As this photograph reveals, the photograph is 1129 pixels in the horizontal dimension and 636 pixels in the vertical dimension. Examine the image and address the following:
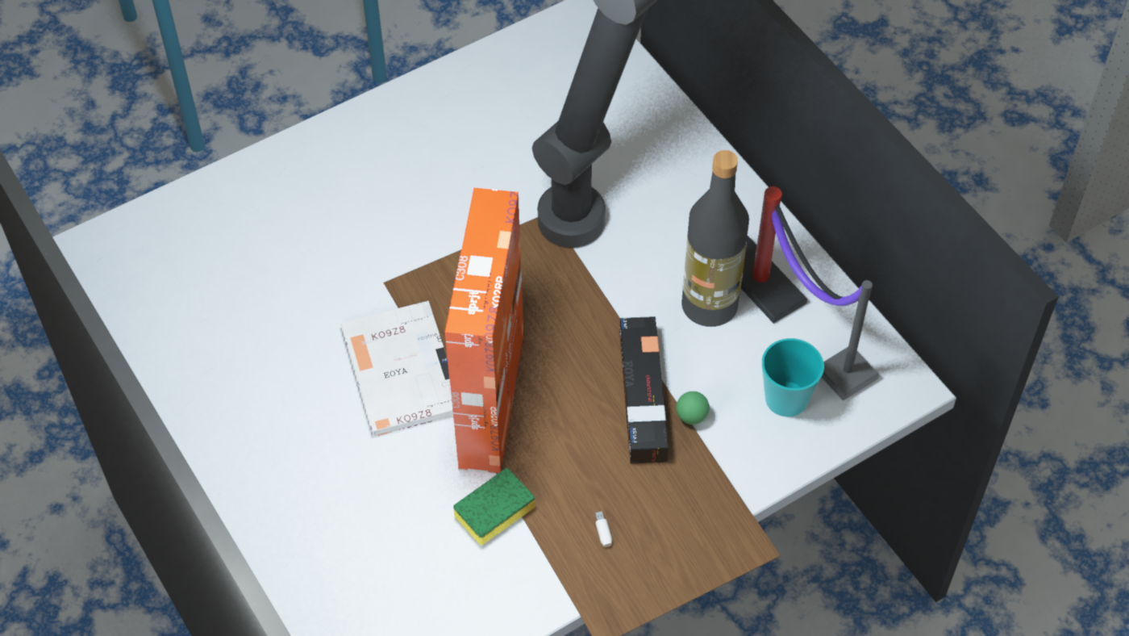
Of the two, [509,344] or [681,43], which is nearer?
[509,344]

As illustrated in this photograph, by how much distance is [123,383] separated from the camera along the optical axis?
2.023 metres

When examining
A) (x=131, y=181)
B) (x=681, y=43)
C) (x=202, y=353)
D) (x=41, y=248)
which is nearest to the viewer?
(x=41, y=248)

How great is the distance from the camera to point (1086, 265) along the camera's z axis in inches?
132.85

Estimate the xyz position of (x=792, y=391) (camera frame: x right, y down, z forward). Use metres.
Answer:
(0.283, 0.091, 2.302)

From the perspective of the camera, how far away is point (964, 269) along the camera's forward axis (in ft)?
7.994

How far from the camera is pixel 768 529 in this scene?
306.8 centimetres

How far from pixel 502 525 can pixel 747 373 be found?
1.284 ft

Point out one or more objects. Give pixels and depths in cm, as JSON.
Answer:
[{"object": "box", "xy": [485, 329], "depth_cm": 207.8}, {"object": "plug", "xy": [603, 530], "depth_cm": 226.7}]

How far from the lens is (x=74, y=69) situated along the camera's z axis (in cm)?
364.8

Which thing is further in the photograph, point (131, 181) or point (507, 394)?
point (131, 181)

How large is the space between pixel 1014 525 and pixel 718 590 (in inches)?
20.09

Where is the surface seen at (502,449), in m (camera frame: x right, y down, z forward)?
(-0.078, 0.165, 2.314)

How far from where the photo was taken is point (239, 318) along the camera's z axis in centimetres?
246.3

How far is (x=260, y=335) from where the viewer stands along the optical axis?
244.8cm

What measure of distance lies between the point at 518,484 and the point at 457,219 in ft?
1.455

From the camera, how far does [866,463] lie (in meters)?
2.981

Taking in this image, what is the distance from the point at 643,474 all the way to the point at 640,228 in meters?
0.388
